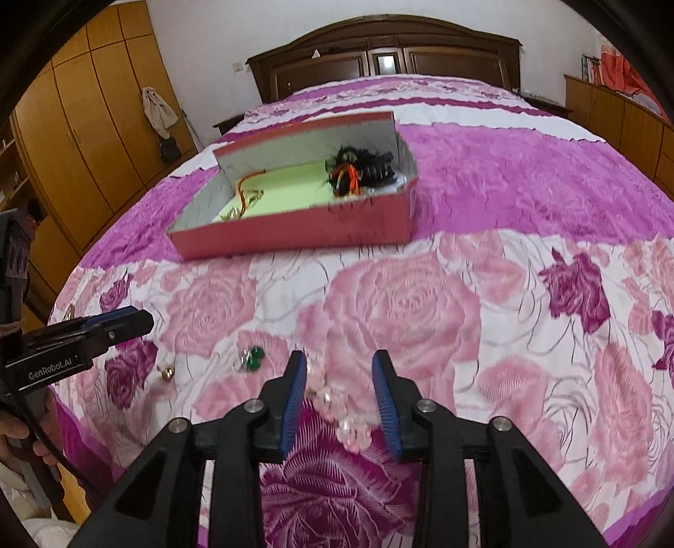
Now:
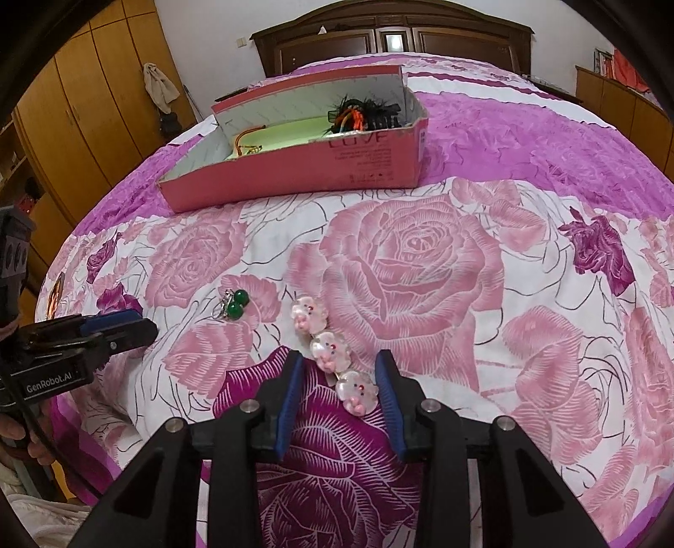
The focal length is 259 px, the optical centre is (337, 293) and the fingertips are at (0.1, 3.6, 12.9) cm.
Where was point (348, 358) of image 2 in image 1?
[346, 406]
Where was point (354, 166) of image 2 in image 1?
[351, 226]
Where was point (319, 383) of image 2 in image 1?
[325, 423]
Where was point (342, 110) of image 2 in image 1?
[338, 161]
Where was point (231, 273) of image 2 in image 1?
[247, 328]
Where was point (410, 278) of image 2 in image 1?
[400, 335]
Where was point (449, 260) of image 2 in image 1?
[433, 319]
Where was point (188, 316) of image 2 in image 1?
[210, 367]
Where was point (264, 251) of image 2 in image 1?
[274, 310]
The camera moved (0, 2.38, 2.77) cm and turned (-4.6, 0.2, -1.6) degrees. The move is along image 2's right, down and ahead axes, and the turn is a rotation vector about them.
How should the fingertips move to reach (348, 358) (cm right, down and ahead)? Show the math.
Match in image 1: (346, 406)
Lens distortion: too large to triangulate
Depth: about 11.4 cm
Right of the camera = (x - centre x) * depth / focal length = (348 - 337) * 11.4 / 259 = 0.5 cm
Down from the camera = (y - centre y) * depth / focal length = (358 - 293) * 11.4 / 259 = 2.9 cm
Offset = (right, down, depth) - fingertips = (0.5, 2.9, 11.4) - (0.1, 3.6, 12.9) = (0.4, -0.7, -1.5) cm
Between the fingers? maybe
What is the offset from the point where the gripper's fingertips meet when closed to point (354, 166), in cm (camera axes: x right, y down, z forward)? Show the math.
Match in image 1: (351, 226)
Lens distortion: too large to triangulate
Depth: about 17.7 cm
Right of the camera: about 1.3 cm
Down from the camera: about -9.5 cm
Offset = (right, down, depth) - fingertips = (1.3, -9.5, 17.7) - (0.1, 3.6, 12.9) = (1.2, -13.1, 4.8) cm
Between the fingers? no
